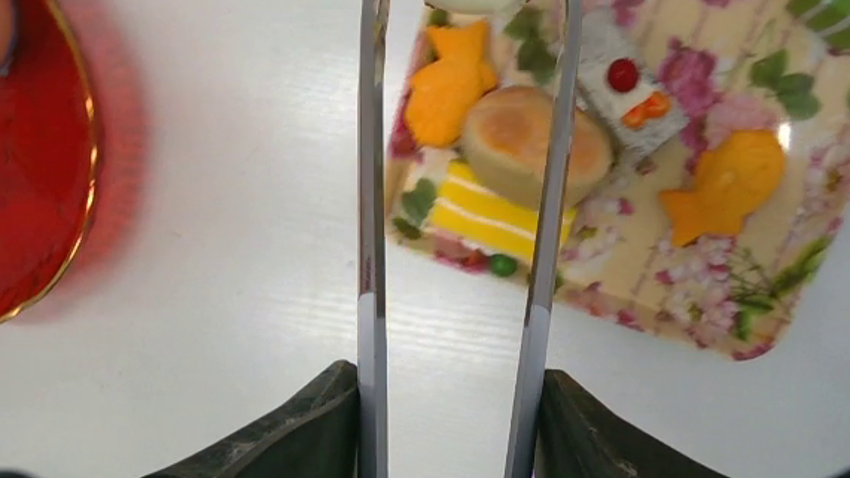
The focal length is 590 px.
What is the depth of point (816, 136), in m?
0.269
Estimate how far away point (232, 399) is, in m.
0.359
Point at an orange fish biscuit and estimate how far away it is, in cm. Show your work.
Position in the image: (451, 84)
Opposite edges: (444, 147), (462, 27)
Size in pixels = √((462 - 444)² + (147 - 27)²) = 121 px
Actual size ≈ 5.5 cm
Distance from the camera = focal length × actual size / size in pixels = 590 × 5.5 / 121 = 26.8 cm
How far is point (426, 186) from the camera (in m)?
0.304
